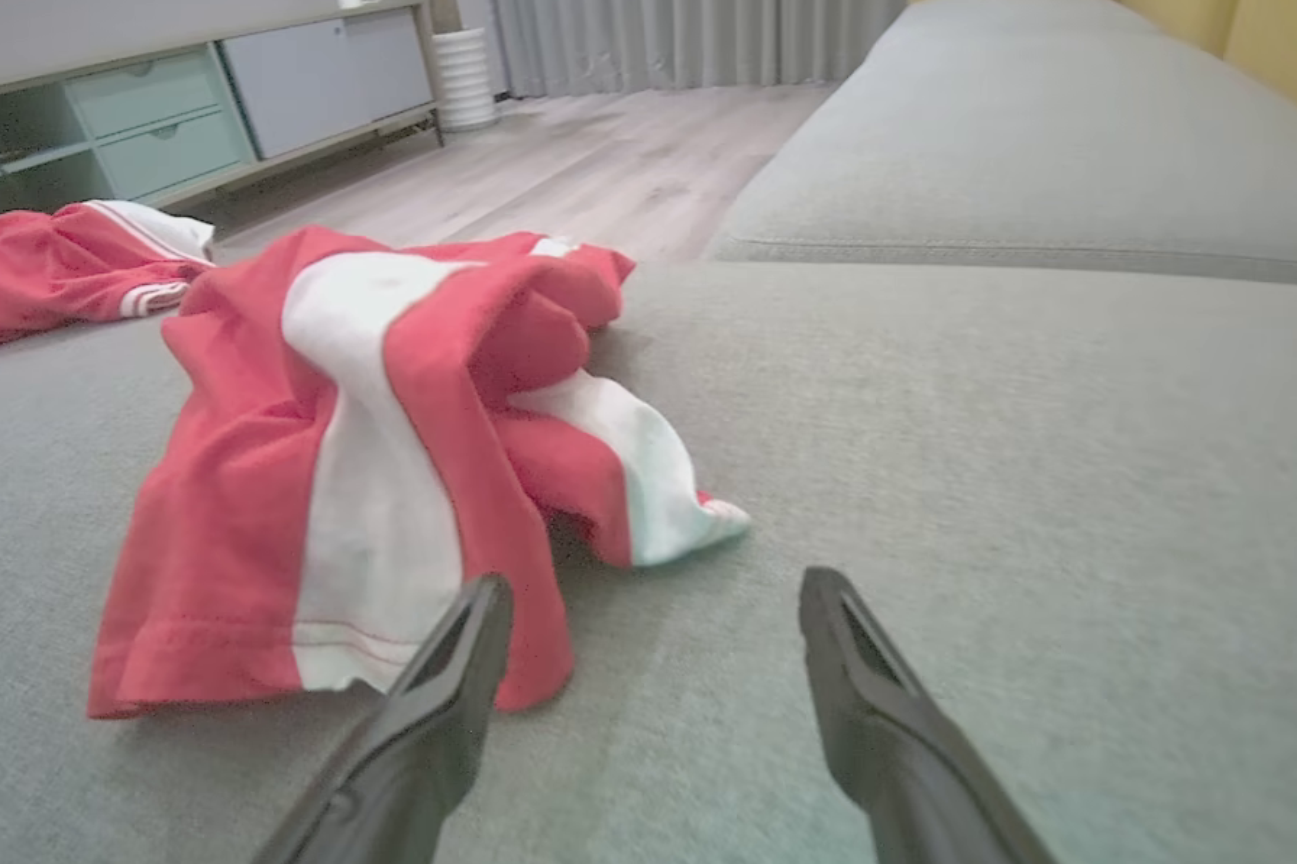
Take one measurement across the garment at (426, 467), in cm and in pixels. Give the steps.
Physical size ≈ 13.0 cm
Edges: (151, 474), (690, 462)
Size in pixels = √((690 - 151)² + (474 - 462)²) = 539 px
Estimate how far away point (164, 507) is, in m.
0.160
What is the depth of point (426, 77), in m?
2.679
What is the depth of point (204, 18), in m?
2.200
